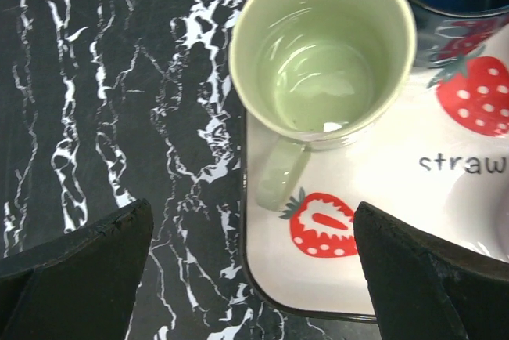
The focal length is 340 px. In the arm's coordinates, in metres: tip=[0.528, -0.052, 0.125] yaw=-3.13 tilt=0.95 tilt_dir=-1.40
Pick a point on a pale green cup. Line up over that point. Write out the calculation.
Pale green cup: pixel (323, 56)
Where the gripper would land: (264, 205)
Offset right in the picture: about 0.029 m
Offset up in the picture: about 0.102 m
Picture right, in the arm's axes = (cos(yaw), sin(yaw)) = (cos(-3.13), sin(-3.13)) = (-1.000, -0.012)
Picture up, in the arm's axes = (-sin(yaw), cos(yaw)) = (0.012, -1.000)
Move = offset right * picture right + offset up * picture up = 0.029 * (-1.000, -0.012) + 0.102 * (0.012, -1.000) = (-0.028, -0.102) m
Target = tip + move = (0.528, -0.052) + (-0.028, -0.102) = (0.500, -0.154) m
Distance to move = sqrt((-0.028)^2 + (-0.102)^2) = 0.106 m
Lined up before the move (within 0.02 m)? 0.106 >= 0.02, so no
